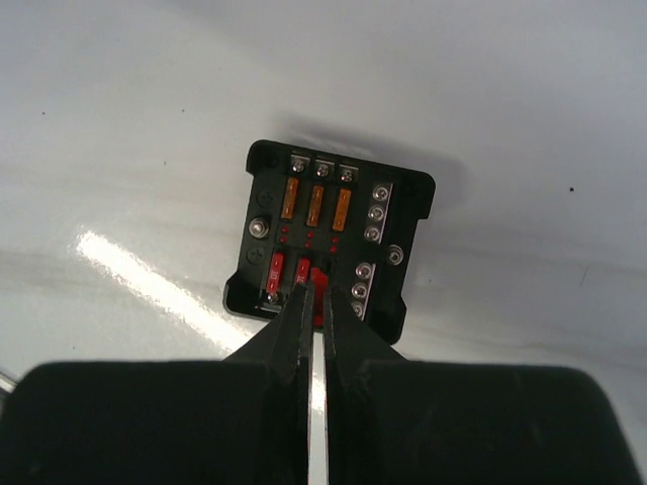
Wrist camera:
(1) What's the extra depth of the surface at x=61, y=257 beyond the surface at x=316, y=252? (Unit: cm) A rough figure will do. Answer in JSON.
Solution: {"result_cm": 3}
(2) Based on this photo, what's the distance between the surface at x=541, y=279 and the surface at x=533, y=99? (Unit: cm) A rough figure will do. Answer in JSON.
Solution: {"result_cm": 10}
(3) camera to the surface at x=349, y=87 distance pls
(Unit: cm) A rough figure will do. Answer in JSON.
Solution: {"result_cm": 20}
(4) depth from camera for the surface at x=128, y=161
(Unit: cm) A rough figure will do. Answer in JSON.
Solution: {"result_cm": 21}
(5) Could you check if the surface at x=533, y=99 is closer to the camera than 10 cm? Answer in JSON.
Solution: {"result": false}
